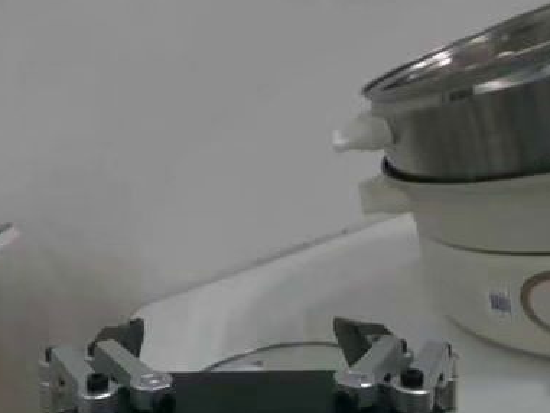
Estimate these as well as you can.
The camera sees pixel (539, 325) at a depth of 345mm.
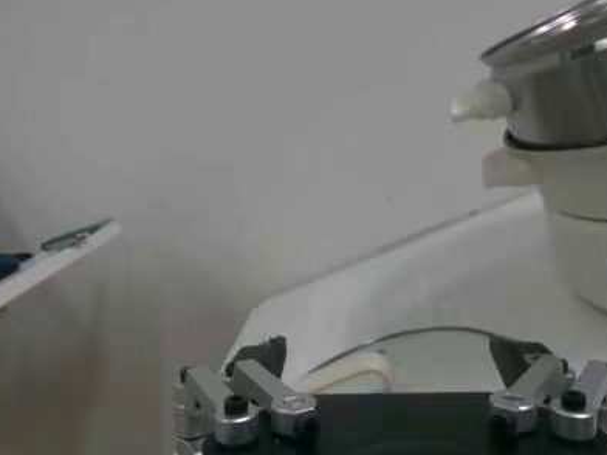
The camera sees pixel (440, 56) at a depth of 671mm.
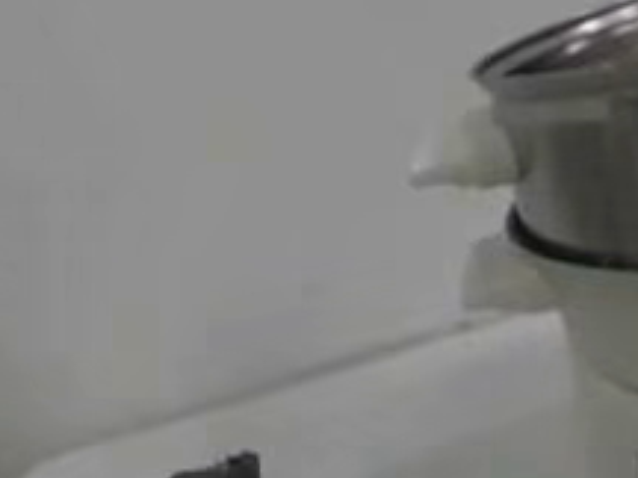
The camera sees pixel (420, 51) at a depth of 714mm.
